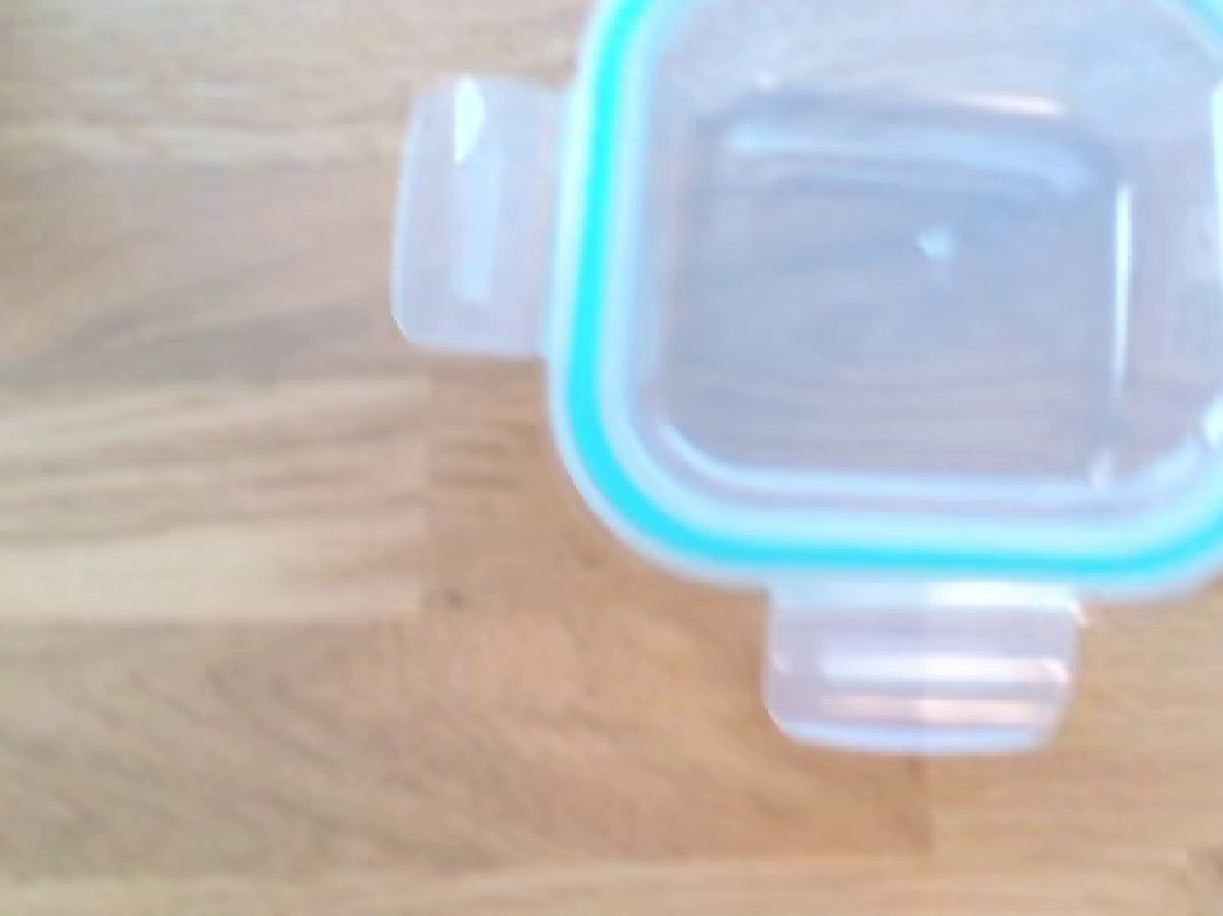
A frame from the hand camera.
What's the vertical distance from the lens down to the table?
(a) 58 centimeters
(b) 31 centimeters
(b) 31 centimeters
